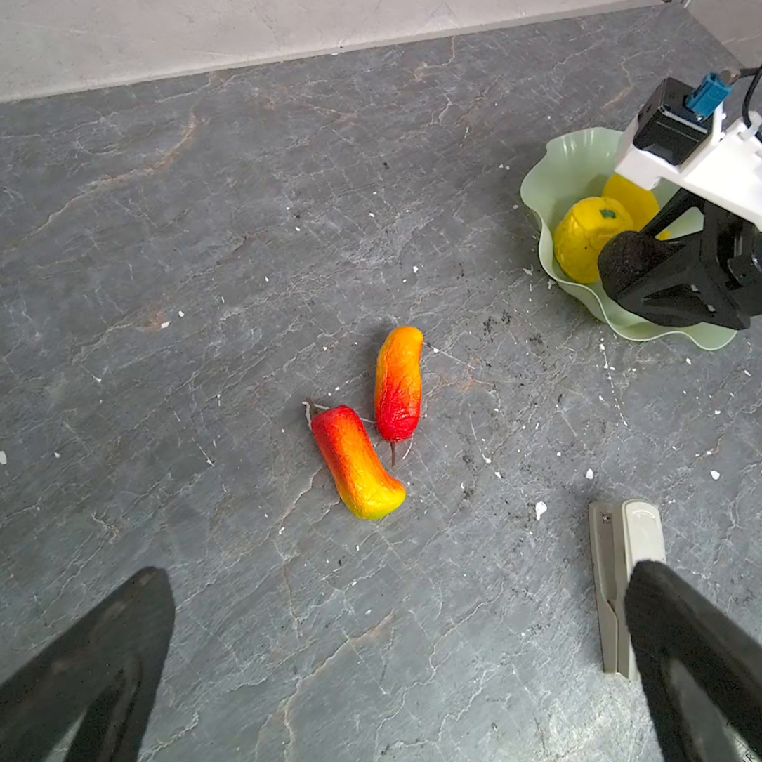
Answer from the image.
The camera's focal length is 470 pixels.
side-to-side offset of the red-and-yellow fruit located at (371, 492) from fingertips
Report lengths in mm. -> Close to 17mm to the left.
Along the approach direction, how far must the gripper still advance to reach the red-and-yellow fruit located at (371, 492)? Report lengths in mm. -> 173mm or so.
